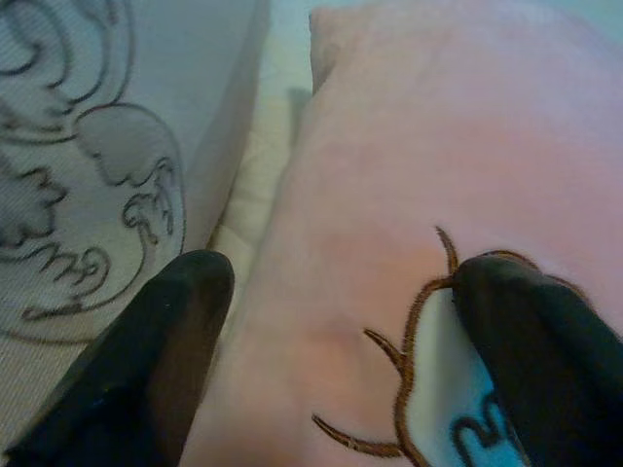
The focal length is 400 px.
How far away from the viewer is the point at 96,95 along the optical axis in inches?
4.79

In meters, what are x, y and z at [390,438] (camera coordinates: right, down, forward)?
(0.017, 0.048, 0.094)

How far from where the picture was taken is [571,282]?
4.41 inches

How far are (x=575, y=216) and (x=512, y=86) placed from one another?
70 millimetres

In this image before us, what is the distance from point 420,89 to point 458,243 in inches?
3.50

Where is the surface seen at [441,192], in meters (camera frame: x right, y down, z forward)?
(0.040, -0.014, 0.130)

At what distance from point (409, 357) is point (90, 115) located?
116 millimetres

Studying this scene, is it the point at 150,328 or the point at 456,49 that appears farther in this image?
the point at 456,49

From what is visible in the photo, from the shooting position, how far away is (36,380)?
0.355ft

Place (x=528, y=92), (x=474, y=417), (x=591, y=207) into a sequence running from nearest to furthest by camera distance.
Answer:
(x=474, y=417) → (x=591, y=207) → (x=528, y=92)

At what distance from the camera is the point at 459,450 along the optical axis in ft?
0.300

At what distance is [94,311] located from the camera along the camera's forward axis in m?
0.125

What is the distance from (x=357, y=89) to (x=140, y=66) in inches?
4.11

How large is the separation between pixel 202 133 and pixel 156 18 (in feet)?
0.182

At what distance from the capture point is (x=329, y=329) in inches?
4.35

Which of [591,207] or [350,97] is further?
[350,97]

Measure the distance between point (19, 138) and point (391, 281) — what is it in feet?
0.343

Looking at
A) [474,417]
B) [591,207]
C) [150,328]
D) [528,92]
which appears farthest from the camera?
[528,92]

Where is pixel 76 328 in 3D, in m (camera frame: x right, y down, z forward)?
(-0.073, 0.028, 0.120)

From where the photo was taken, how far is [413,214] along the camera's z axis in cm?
12.4

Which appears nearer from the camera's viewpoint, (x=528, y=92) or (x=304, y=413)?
(x=304, y=413)

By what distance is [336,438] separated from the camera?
96 mm

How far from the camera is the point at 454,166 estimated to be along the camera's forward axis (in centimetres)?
13.7
